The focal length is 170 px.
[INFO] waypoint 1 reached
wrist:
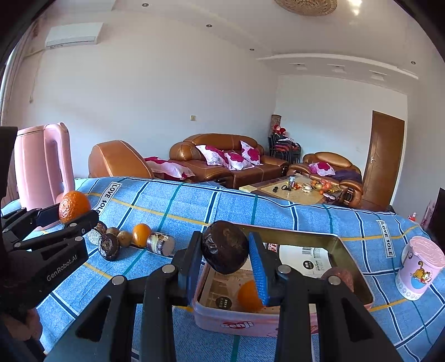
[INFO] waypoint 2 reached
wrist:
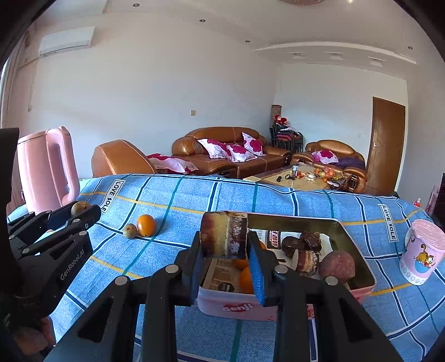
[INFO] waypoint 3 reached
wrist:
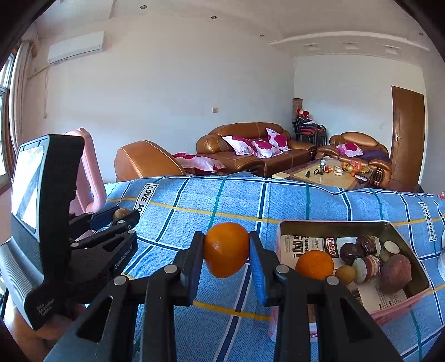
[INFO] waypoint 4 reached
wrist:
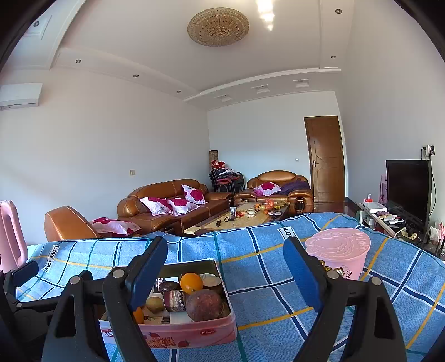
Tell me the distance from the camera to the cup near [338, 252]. 0.18 m
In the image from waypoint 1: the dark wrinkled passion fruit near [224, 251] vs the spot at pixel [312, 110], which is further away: The spot at pixel [312, 110]
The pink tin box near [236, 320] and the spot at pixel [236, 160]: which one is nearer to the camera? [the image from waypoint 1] The pink tin box near [236, 320]
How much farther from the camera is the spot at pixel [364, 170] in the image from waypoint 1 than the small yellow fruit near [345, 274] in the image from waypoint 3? 2.75 m
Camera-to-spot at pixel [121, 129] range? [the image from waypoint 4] 2.31 m
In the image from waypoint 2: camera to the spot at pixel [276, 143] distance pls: 3.70 m
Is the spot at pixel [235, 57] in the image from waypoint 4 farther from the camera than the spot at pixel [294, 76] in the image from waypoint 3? No
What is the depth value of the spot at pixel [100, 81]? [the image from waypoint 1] 1.37 m
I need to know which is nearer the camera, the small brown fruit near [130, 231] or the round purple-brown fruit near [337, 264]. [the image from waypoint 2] The round purple-brown fruit
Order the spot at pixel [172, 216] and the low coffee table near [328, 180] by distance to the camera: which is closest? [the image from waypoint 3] The spot at pixel [172, 216]
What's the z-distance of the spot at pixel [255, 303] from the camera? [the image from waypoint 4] 0.22 m
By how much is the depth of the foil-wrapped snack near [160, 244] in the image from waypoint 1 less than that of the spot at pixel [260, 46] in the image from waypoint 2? 2.50 m
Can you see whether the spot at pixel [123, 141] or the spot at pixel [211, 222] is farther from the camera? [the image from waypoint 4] The spot at pixel [123, 141]
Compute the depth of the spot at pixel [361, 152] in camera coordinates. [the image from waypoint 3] 2.34 m
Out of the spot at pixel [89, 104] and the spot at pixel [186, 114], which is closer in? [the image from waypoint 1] The spot at pixel [89, 104]
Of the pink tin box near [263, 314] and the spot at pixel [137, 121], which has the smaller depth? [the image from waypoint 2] The pink tin box near [263, 314]
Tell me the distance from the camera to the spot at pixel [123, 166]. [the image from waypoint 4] 2.39 m
